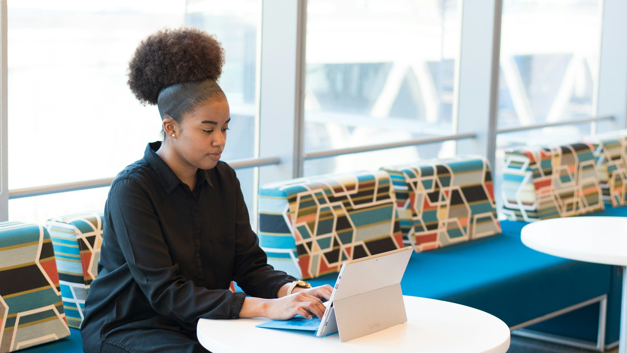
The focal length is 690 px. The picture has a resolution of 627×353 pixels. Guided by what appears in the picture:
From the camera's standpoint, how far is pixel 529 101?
7.41 meters

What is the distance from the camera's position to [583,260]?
7.44 feet

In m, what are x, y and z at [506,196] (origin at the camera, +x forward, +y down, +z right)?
(4.02, 0.12, 1.12)

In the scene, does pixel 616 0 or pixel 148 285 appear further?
pixel 616 0

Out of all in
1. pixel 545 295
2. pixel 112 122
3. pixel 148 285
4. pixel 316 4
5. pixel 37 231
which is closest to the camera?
pixel 148 285

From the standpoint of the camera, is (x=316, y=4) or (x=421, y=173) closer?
(x=421, y=173)

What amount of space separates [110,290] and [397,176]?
5.89 ft

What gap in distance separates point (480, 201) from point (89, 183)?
76.6 inches

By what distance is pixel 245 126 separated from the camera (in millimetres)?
4902

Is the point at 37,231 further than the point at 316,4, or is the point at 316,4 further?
the point at 316,4

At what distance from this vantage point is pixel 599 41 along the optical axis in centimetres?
606

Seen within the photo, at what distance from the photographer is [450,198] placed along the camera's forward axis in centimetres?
343

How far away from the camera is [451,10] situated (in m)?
6.38

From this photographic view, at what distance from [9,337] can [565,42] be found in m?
6.46

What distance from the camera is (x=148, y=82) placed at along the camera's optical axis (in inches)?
71.4

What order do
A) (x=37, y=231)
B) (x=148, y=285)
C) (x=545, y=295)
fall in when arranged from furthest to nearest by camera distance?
1. (x=545, y=295)
2. (x=37, y=231)
3. (x=148, y=285)

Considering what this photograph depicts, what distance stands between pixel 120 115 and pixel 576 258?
7.98 feet

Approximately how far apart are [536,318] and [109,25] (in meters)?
2.59

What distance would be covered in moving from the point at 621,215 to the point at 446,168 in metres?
1.36

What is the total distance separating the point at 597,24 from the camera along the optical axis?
6.48 meters

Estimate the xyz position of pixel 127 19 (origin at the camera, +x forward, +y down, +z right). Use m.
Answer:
(3.77, -0.86, -1.02)

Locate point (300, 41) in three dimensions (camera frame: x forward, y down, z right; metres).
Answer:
(3.37, -0.66, -0.06)

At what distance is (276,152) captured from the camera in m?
3.50
